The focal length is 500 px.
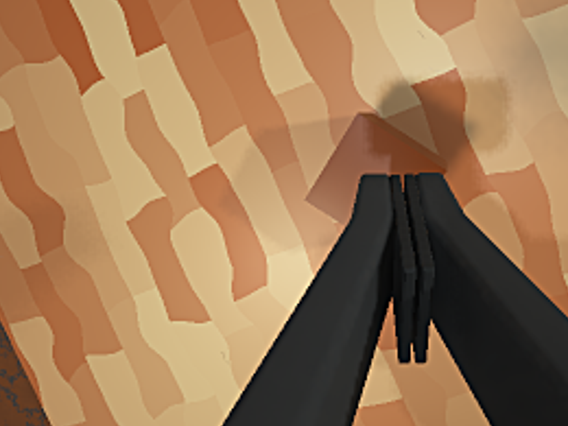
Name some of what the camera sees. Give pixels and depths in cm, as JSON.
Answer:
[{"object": "cube", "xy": [368, 156], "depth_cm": 18.8}]

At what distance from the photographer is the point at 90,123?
26.8 cm

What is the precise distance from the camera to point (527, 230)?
213 mm

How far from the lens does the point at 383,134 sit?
0.606 ft

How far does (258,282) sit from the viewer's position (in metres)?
0.26

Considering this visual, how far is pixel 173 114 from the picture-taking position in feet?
0.83

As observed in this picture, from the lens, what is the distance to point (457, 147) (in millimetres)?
215

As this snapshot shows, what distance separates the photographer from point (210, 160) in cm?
25.3
